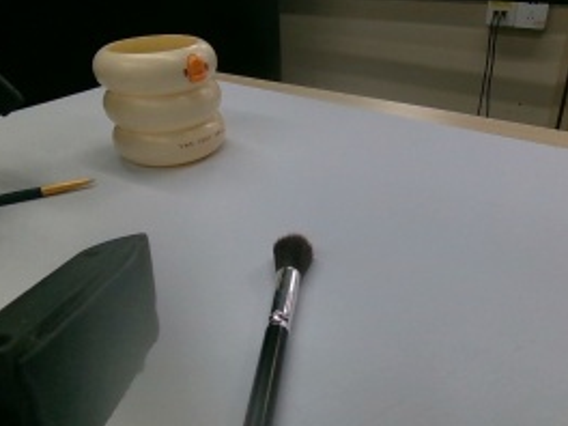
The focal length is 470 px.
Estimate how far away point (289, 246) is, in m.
0.284
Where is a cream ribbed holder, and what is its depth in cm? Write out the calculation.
Position in the image: (155, 69)
Endpoints: (104, 107), (219, 93)
Apparent size = √((219 - 104)² + (107 - 93)²) = 116 px
Actual size ≈ 9.8 cm
Depth = focal length × actual size / apparent size = 470 × 9.8 / 116 = 39.7 cm
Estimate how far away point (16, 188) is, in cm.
39.2
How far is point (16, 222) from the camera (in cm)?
34.4
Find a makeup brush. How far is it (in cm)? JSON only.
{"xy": [291, 246], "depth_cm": 28.3}
